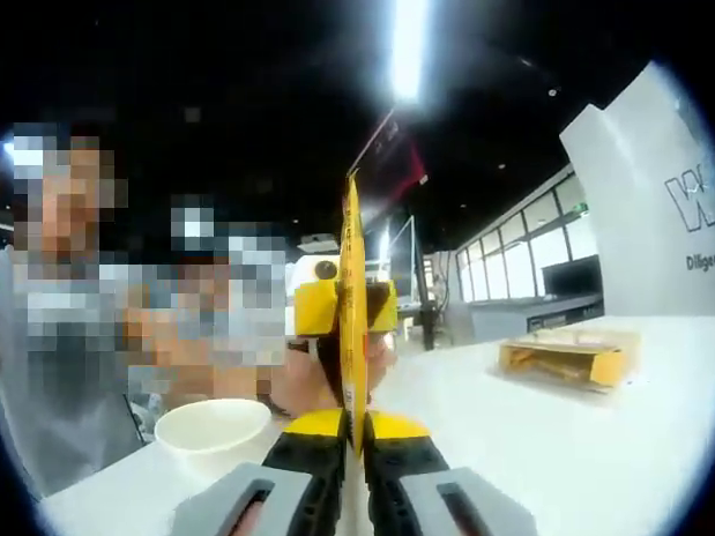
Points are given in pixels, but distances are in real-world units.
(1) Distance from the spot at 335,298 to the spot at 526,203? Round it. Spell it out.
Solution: Four hundred fifty-three centimetres.
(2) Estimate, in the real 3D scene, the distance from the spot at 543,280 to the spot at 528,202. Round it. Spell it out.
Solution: One hundred thirty-four centimetres.
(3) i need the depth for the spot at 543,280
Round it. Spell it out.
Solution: Three hundred centimetres.
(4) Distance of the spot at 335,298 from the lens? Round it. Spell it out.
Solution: Twelve centimetres.
